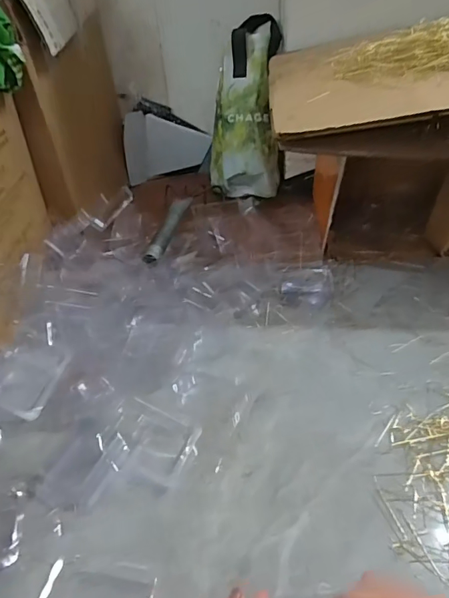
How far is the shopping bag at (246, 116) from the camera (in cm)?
86.8
